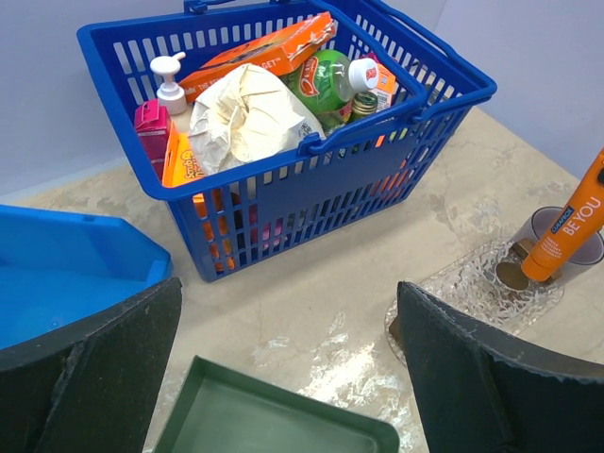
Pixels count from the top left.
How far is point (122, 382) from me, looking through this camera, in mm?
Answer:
100
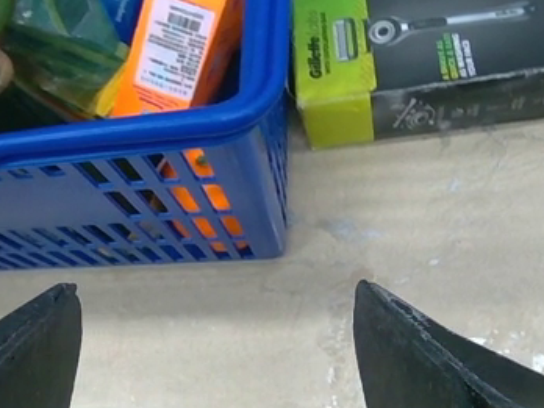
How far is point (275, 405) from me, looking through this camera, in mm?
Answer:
362
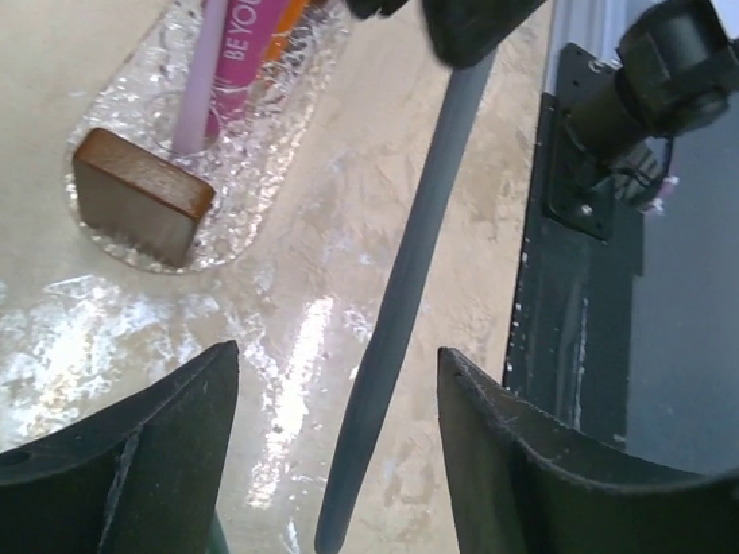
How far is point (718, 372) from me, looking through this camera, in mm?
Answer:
467
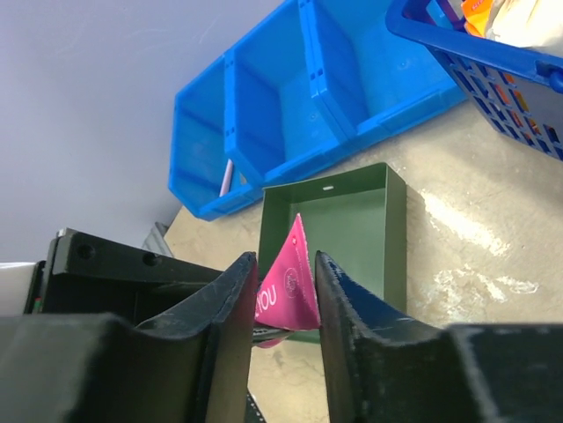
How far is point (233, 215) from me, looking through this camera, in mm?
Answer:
618
